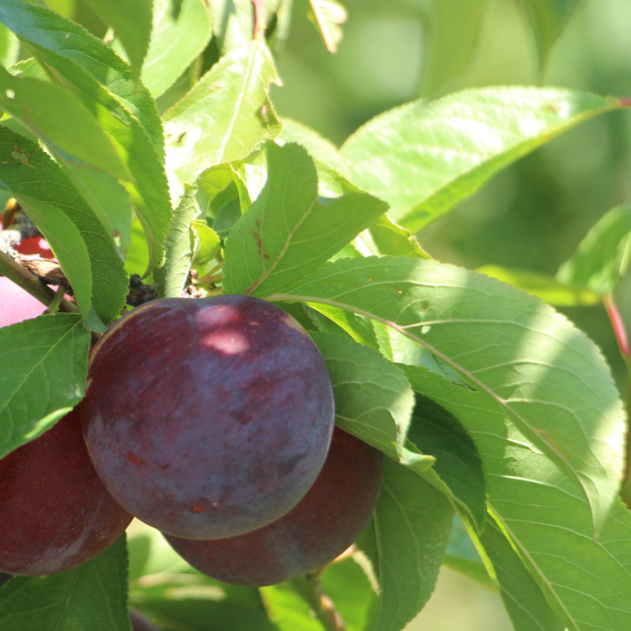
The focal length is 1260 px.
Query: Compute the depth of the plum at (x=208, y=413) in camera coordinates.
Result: 10.8 inches
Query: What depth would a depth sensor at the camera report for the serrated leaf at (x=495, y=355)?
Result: 11.6 inches
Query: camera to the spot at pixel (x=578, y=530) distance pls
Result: 12.4 inches
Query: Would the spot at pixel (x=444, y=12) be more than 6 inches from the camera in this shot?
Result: yes
